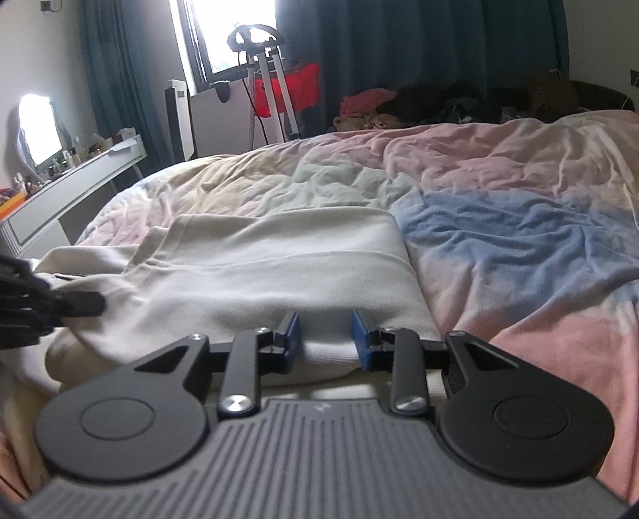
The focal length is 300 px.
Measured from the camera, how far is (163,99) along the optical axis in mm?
1553

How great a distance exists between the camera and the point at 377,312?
167mm

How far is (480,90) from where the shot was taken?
1325mm

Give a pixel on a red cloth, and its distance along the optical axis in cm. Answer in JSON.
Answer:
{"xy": [304, 89], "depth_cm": 114.6}

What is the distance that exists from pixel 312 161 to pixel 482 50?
1.47 metres

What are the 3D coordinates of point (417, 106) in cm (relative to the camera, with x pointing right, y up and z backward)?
(40.9, 63.4, -115.9)

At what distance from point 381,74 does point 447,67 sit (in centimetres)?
37.9

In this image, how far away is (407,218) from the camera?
34.7 centimetres

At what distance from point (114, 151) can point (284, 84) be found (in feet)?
3.44

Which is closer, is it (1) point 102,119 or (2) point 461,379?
(2) point 461,379

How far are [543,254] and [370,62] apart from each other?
59.12 inches

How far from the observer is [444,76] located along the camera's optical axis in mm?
1340

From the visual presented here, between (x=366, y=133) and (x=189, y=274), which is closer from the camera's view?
(x=189, y=274)

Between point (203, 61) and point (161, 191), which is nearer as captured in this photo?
point (161, 191)

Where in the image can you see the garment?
(278, 263)

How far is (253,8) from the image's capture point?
1.30m

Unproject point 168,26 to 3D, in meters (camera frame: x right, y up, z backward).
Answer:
(-0.996, 1.429, -1.289)

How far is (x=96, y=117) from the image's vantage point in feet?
4.85

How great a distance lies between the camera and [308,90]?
114.9 centimetres
